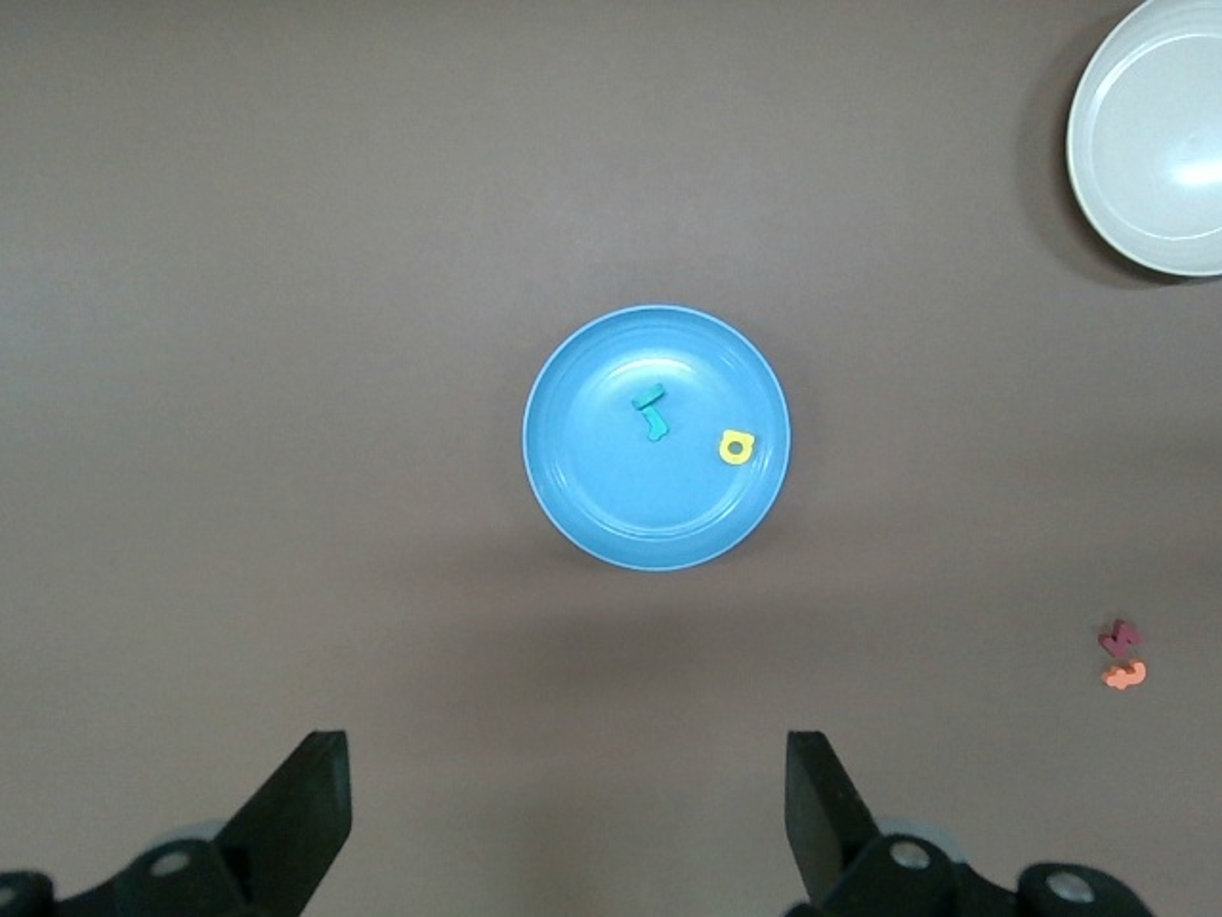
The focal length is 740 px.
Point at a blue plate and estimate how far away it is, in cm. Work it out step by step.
Pixel: (655, 428)
Edge pixels: (524, 438), (789, 438)
Size in pixels = 789 - 524 = 265 px
Actual size ~ 19.7 cm
Depth = focal length * actual size / size in pixels = 740 * 19.7 / 265 = 55.0 cm
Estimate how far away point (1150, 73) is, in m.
0.518
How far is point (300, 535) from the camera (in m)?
0.594
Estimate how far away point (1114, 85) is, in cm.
52.0
